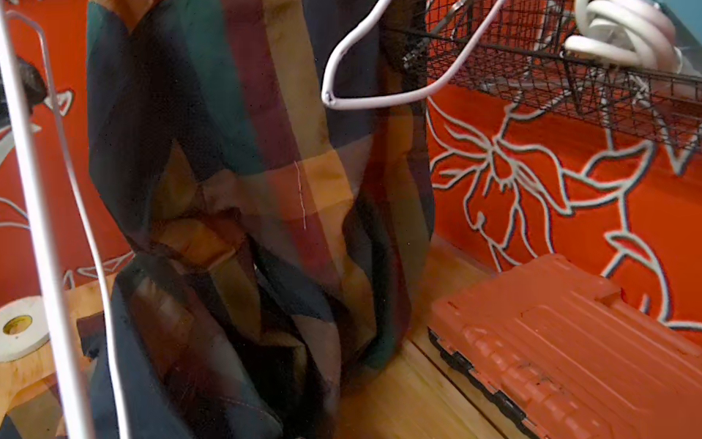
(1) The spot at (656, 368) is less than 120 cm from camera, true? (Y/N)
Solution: Y.
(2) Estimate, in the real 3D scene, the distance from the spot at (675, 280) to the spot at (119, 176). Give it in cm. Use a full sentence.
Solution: The spot at (675, 280) and the spot at (119, 176) are 54.7 cm apart.
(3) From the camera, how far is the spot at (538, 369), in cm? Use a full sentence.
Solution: From where the picture was taken, the spot at (538, 369) is about 50.3 cm away.
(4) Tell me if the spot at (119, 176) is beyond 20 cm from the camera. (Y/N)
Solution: Y.
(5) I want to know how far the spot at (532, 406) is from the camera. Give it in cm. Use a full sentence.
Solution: From the lens, the spot at (532, 406) is about 48.2 cm away.
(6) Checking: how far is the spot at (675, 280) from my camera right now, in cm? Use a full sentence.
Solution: The camera is separated from the spot at (675, 280) by 57.4 cm.
